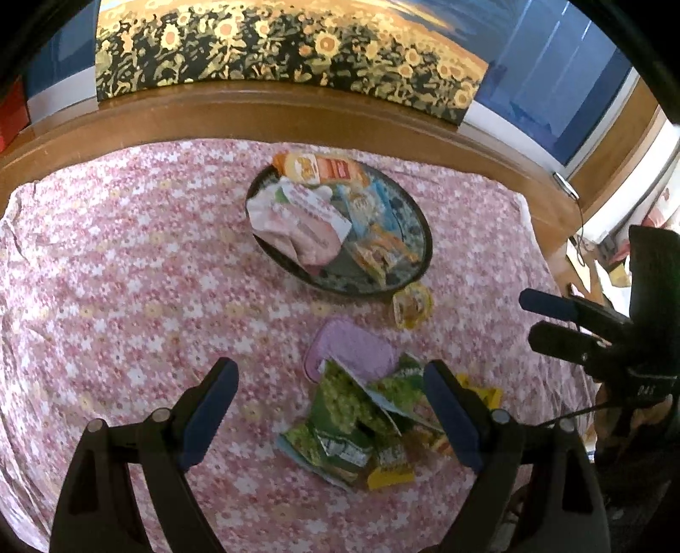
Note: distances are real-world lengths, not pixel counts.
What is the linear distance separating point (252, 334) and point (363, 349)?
73 millimetres

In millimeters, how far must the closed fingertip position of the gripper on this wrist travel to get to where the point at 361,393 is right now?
27

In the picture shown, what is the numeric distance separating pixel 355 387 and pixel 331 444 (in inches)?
1.34

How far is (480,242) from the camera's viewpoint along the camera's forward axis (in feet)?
0.950

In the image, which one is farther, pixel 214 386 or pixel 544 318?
pixel 544 318

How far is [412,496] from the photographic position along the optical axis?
12.3 centimetres

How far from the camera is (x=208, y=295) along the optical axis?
171 millimetres

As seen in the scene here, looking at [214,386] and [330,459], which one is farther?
[330,459]

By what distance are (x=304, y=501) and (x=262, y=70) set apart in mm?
378

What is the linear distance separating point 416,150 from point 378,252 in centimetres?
19.1

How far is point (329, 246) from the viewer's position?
6.85 inches

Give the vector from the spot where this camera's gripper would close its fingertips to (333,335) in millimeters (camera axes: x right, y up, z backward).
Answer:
(2, 6, -35)

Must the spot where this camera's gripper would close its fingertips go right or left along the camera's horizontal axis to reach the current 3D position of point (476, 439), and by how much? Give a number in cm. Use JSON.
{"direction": "right", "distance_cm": 4.3}

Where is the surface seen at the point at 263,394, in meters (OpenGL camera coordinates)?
(-0.041, -0.065, -0.150)

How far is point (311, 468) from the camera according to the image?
0.124 meters

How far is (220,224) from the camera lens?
204 mm

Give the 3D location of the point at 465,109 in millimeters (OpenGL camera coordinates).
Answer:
(196, 260, -273)

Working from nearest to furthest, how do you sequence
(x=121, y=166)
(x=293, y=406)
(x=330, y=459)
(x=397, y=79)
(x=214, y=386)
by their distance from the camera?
1. (x=214, y=386)
2. (x=330, y=459)
3. (x=293, y=406)
4. (x=121, y=166)
5. (x=397, y=79)

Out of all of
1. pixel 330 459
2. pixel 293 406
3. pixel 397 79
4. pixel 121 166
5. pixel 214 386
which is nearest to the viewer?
pixel 214 386

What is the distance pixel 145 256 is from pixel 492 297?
0.337 meters

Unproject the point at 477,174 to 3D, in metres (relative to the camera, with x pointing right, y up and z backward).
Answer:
(0.225, 0.177, -0.325)

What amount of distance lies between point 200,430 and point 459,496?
0.185 metres

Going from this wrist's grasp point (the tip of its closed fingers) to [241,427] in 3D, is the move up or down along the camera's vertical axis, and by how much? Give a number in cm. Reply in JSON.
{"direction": "down", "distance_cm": 4.8}

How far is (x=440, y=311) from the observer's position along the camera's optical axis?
0.718ft

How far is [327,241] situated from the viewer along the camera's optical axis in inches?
6.94

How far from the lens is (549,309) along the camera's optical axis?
4.31 inches

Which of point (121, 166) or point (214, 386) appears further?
point (121, 166)
